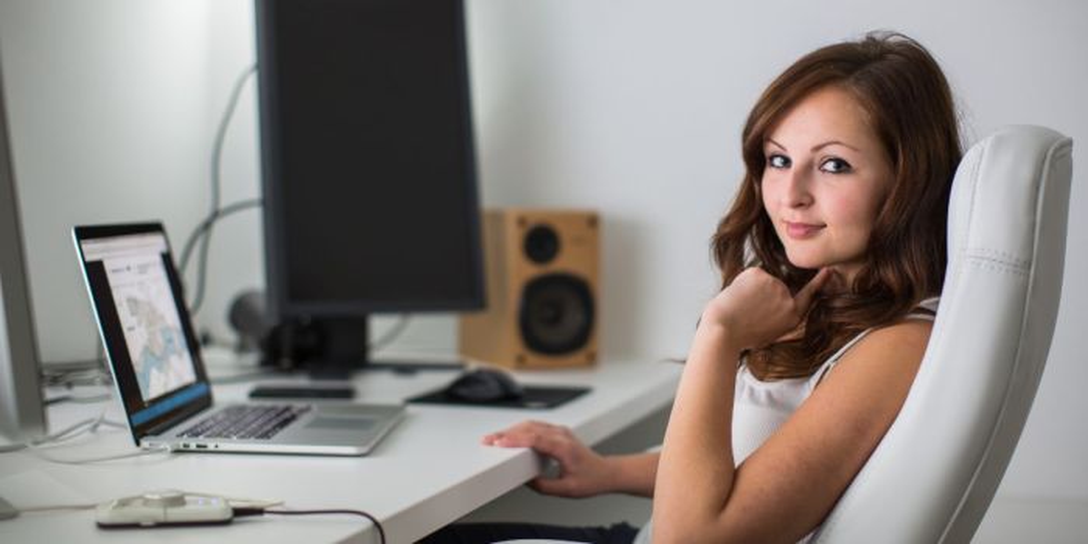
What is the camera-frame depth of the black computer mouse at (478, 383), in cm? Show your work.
Opposite edges: (443, 390), (522, 390)
Physical size across the line of sight: about 12.1 cm
Apparent size = 522 - 443 = 79 px
Focal length: about 1150 px
Distance = focal length * physical size / apparent size = 1150 * 12.1 / 79 = 176.1 cm
